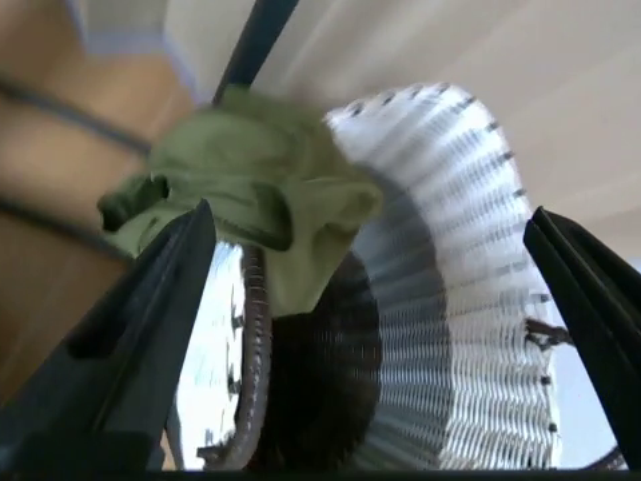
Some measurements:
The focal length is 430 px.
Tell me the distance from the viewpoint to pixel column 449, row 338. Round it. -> Pixel column 449, row 338 sits about 55cm away.
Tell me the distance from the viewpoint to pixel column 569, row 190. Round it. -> Pixel column 569, row 190 sits about 69cm away.
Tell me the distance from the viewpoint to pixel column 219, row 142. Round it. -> Pixel column 219, row 142 sits about 28cm away.
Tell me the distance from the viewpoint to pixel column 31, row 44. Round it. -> Pixel column 31, row 44 sits about 66cm away.
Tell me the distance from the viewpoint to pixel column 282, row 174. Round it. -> Pixel column 282, row 174 sits about 27cm away.
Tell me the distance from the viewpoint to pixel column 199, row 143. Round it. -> Pixel column 199, row 143 sits about 28cm away.
